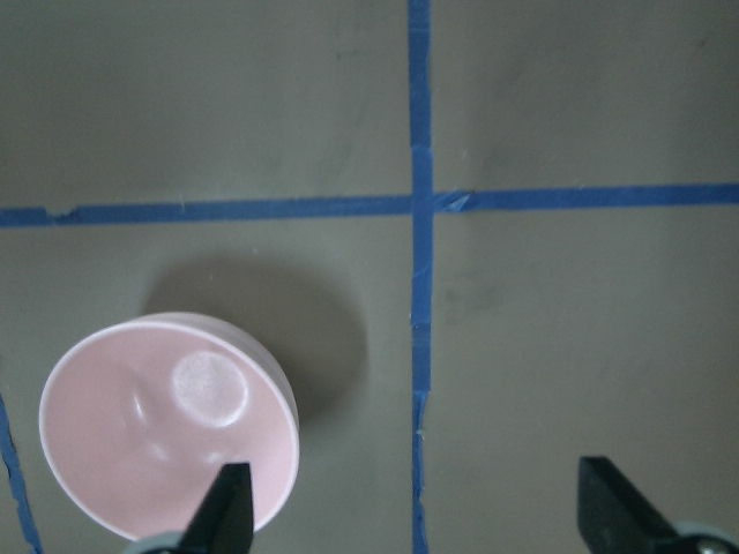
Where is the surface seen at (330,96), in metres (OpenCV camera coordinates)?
(-0.018, -0.084, 0.246)

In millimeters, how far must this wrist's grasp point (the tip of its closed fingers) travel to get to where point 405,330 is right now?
123

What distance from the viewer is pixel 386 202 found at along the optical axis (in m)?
0.259

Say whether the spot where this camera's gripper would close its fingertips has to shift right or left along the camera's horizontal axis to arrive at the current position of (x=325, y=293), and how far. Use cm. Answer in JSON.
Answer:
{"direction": "left", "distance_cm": 3.6}

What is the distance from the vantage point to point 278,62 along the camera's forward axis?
0.796 ft

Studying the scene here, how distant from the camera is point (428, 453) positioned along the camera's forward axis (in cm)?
30.1

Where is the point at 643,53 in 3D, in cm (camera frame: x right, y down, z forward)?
(11.9, -9.9, 23.4)

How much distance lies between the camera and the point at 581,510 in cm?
14.5

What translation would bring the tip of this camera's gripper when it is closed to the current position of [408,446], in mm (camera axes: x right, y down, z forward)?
(9, 36, 140)

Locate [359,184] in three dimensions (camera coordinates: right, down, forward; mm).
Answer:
(-5, -46, 257)

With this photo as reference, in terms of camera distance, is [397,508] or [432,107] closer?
[432,107]

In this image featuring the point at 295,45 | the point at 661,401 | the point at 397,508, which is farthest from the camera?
the point at 397,508

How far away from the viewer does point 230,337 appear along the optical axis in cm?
24.5

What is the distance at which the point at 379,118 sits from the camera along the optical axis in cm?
24.8

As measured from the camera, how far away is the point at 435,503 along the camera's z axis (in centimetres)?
31.1

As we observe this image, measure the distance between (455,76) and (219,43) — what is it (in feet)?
0.351

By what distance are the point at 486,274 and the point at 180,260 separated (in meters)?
0.155

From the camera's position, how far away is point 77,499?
0.256m

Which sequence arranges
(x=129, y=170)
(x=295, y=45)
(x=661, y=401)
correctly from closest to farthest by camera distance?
(x=295, y=45)
(x=129, y=170)
(x=661, y=401)

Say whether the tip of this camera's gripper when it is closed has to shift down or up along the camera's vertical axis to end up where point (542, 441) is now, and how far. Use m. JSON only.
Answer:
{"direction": "down", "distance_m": 0.032}

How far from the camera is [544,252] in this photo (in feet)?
0.862

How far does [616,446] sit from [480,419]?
2.98 inches

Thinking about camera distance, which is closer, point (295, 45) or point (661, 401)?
point (295, 45)

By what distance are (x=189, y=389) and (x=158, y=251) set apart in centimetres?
7.9

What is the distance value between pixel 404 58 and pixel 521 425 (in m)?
0.198

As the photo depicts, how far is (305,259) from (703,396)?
22.0 cm
